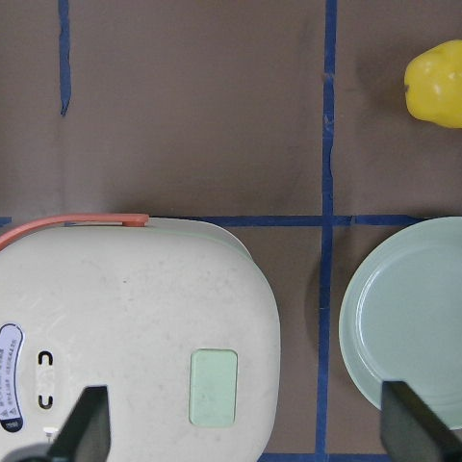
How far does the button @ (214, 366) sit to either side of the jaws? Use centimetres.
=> Left: 1cm
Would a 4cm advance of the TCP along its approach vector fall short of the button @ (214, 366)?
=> Yes
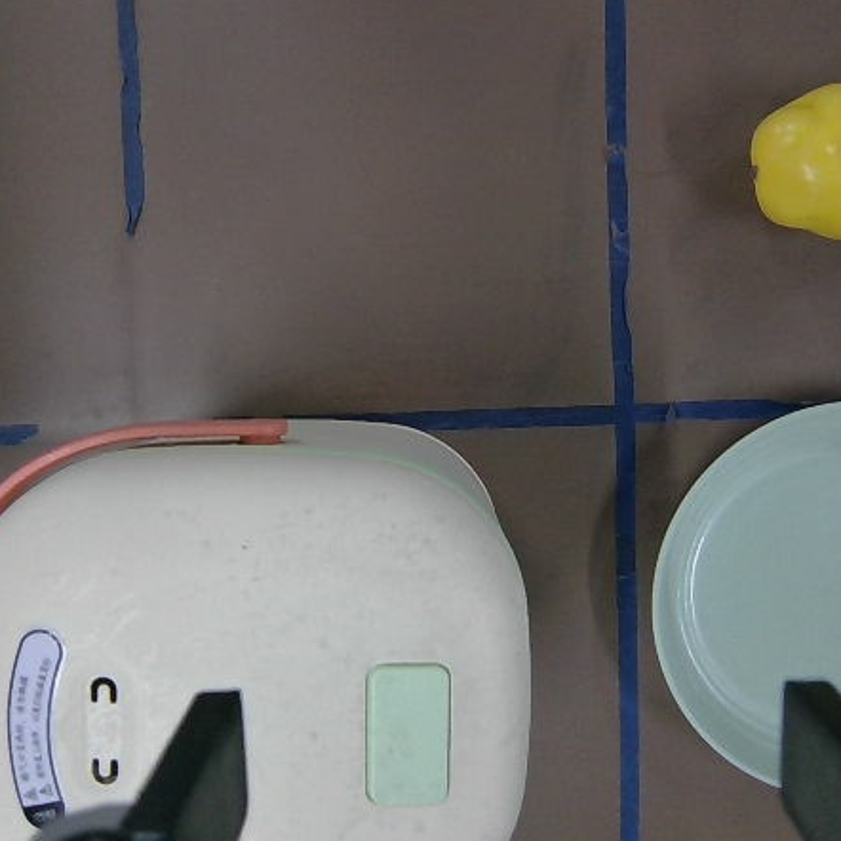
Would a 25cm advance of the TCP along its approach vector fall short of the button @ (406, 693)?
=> No
